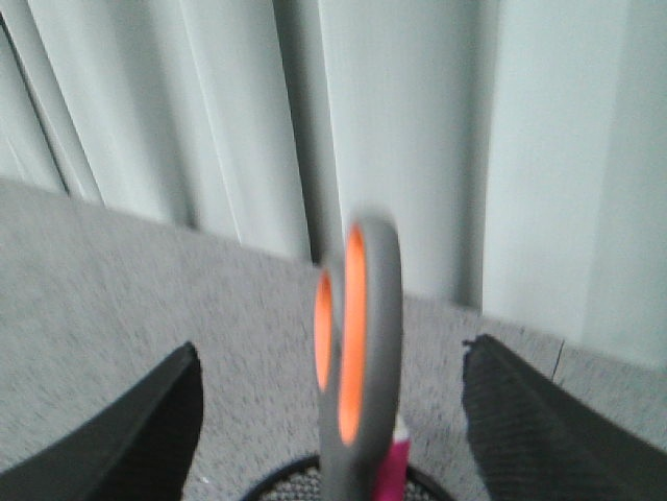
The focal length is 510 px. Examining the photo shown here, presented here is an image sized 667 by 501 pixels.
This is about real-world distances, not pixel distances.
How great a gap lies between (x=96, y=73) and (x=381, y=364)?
1.422 ft

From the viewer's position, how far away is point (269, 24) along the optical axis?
37.4 cm

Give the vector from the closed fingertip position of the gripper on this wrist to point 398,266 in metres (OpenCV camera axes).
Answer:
(0.018, -0.024, 0.034)

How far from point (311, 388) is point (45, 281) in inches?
11.26

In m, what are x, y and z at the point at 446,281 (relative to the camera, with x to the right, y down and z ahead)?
(0.087, 0.033, 0.406)

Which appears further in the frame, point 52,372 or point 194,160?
point 194,160

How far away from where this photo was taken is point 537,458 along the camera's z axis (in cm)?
7.9

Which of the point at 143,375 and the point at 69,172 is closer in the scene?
the point at 143,375

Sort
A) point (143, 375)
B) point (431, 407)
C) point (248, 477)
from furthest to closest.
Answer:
point (143, 375) > point (431, 407) > point (248, 477)

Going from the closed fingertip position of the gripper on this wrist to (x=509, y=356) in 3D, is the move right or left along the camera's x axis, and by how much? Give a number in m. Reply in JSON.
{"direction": "right", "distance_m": 0.033}

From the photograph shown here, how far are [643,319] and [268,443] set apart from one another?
0.816 feet

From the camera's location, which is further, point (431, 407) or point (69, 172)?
point (69, 172)

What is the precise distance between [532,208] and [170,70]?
32.9cm

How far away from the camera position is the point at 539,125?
29.9 centimetres

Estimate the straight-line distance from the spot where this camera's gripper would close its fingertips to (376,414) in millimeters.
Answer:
29

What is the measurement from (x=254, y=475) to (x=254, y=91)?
0.27 m

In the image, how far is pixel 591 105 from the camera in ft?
0.90

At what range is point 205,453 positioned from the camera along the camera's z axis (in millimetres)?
299

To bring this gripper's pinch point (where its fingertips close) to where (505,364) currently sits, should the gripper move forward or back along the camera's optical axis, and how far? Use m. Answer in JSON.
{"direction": "back", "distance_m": 0.022}

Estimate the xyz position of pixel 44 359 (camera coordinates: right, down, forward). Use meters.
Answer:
(-0.214, 0.087, 0.376)

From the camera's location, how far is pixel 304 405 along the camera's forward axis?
0.32m

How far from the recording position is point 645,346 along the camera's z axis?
0.34 m

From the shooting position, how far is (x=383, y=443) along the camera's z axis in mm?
143

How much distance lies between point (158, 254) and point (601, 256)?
14.83 inches

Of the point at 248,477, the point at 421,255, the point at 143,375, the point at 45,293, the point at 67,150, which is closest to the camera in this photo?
the point at 248,477

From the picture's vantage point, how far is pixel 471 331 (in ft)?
1.21

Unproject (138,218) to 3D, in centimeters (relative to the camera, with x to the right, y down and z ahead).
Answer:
(-21.6, -2.3, 55.6)
